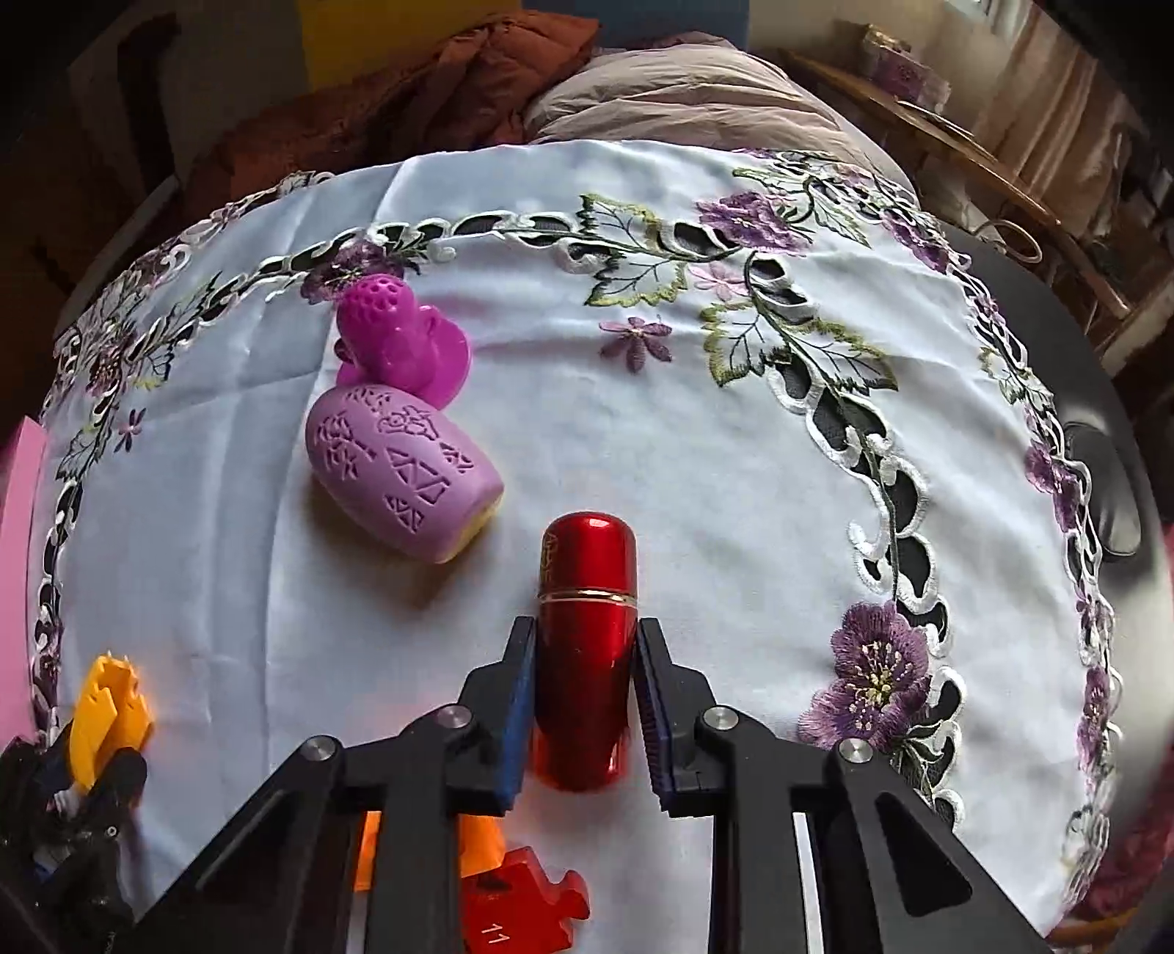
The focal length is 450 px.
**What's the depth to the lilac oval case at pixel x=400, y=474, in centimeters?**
11.6 cm

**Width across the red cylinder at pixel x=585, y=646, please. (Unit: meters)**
0.023 m

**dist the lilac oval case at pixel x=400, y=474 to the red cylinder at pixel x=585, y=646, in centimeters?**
6.7 cm

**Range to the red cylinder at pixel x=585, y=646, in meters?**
0.103 m

